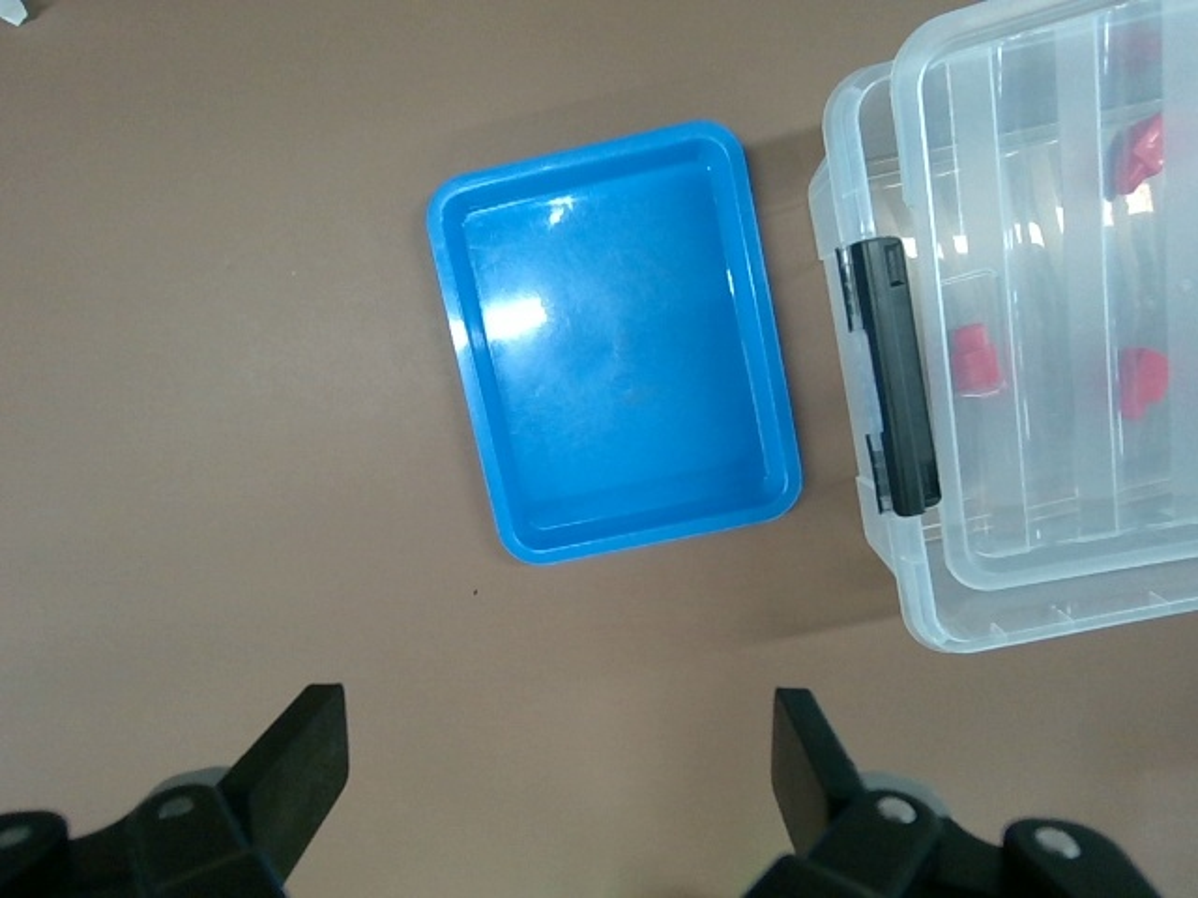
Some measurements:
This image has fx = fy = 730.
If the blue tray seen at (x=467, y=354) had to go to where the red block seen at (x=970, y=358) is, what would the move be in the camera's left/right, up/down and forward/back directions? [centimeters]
right: 42.8 / down: 0.2 / forward: 0.5
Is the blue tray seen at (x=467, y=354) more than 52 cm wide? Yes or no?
No.
